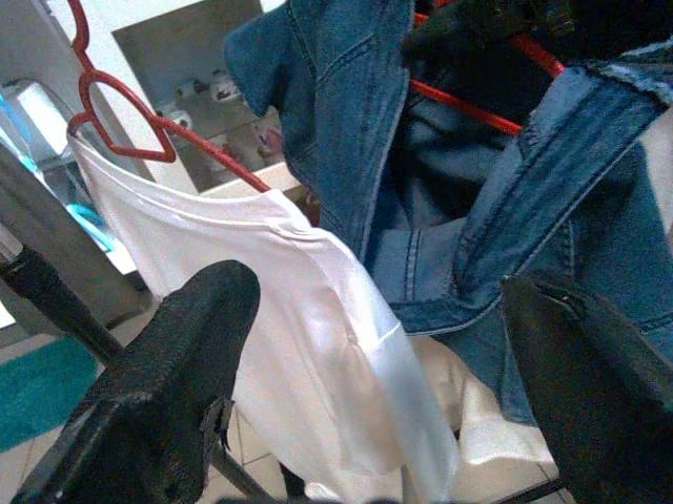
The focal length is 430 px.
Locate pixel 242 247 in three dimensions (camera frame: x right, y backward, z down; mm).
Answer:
(-60, -264, -2)

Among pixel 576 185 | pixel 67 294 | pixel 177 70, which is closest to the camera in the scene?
pixel 576 185

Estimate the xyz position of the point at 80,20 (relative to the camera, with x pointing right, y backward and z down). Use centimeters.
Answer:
(-15.1, -24.7, -13.4)

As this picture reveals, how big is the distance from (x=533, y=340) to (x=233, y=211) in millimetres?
193

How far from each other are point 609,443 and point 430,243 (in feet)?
0.77

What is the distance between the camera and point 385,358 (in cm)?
24.5

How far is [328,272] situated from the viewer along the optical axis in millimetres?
230

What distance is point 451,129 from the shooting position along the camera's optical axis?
0.33 m

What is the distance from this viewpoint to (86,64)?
268 millimetres

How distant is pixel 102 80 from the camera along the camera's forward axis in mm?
272

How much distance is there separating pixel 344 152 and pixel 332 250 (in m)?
0.12

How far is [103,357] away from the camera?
0.39m

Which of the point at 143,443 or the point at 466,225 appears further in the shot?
the point at 466,225

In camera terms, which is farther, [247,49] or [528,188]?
[247,49]

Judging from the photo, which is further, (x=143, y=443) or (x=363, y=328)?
(x=363, y=328)

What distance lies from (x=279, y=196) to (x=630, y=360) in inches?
7.20

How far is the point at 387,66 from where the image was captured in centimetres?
27.7

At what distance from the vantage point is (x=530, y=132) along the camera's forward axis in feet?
0.71

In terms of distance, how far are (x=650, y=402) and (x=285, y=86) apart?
42.1 centimetres

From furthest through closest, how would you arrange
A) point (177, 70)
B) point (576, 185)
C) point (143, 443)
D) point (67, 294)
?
point (177, 70) > point (67, 294) > point (576, 185) > point (143, 443)

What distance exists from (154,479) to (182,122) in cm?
87.4

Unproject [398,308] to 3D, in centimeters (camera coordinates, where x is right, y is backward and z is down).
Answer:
(4.0, -30.0, 4.0)

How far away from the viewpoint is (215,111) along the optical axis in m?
0.91
